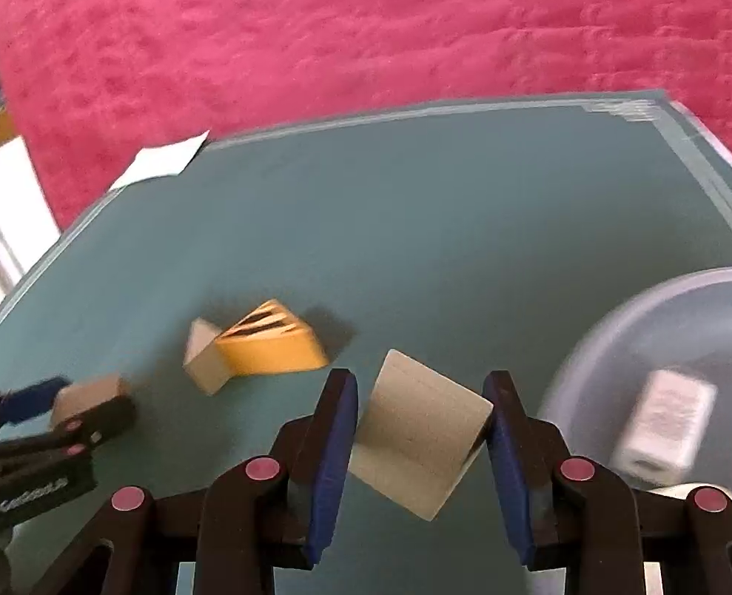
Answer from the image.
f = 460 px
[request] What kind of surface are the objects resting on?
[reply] They are on a flat, dull blue-green tabletop.
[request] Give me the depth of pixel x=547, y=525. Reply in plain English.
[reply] In this image, the depth of pixel x=547, y=525 is roughly 66 mm.
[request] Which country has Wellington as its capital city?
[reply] New Zealand
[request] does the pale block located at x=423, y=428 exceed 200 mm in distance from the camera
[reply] no
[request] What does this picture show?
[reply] It shows a gripper holding a pale block over a table with a few other small objects and a round container.
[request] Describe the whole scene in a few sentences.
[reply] A dark robotic gripper holds a pale block between its two fingers above a blue-green table. An orange wedge with dark stripes lies beyond it near another small block, and a round grey container with pale items inside is on the right. A textured pinkish-red covering fills the background.
